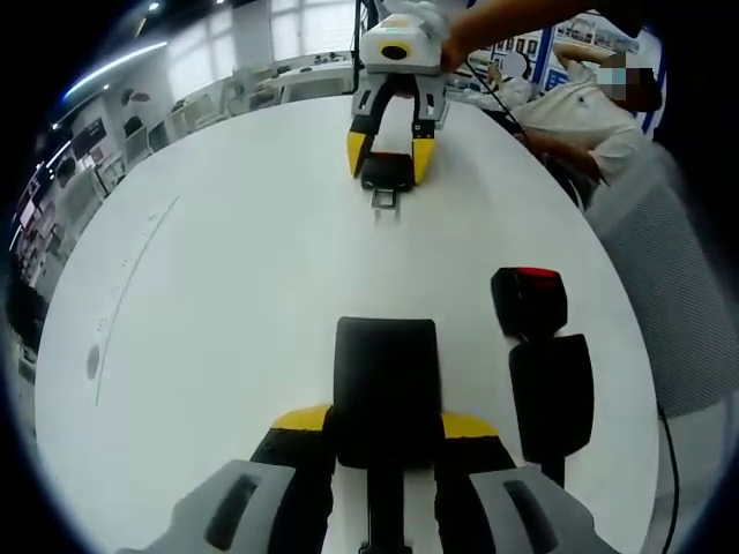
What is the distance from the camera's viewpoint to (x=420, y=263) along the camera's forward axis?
0.18 meters

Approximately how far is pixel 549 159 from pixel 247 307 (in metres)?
0.87

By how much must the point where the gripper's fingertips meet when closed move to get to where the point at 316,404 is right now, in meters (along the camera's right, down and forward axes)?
(-0.039, 0.002, 0.013)

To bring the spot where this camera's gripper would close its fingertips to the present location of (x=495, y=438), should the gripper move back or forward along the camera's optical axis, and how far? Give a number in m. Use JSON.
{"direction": "back", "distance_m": 0.041}

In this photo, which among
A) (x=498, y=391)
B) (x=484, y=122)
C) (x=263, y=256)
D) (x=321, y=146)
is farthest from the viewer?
(x=484, y=122)

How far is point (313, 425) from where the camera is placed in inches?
3.42

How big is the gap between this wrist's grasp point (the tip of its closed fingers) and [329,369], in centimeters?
4.4

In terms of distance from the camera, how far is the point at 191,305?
15.9 cm

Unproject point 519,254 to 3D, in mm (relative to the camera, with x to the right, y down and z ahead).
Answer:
(124, -39, 192)

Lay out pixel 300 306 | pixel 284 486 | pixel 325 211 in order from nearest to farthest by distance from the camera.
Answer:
pixel 284 486 < pixel 300 306 < pixel 325 211

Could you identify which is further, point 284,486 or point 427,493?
point 427,493

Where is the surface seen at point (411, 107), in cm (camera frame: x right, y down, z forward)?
(6.9, -41.3, 41.1)

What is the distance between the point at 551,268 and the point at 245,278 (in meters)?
0.26

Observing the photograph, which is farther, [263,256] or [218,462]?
[263,256]

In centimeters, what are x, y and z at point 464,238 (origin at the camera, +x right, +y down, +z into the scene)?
(7.3, -5.2, 19.8)

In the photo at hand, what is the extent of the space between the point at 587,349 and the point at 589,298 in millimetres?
92

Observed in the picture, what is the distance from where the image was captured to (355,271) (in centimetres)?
17.6

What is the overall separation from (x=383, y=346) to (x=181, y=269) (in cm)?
20.6

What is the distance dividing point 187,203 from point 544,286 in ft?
1.30

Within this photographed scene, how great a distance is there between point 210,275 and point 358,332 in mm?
149

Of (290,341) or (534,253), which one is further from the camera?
(534,253)

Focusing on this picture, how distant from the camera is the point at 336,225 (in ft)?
0.66

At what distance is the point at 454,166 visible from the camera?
0.867 feet

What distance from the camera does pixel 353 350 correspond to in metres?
0.12

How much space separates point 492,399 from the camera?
5.13 inches

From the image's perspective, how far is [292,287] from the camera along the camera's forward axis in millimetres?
168

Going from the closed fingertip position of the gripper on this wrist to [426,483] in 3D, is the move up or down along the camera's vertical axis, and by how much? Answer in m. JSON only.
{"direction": "down", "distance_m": 0.043}
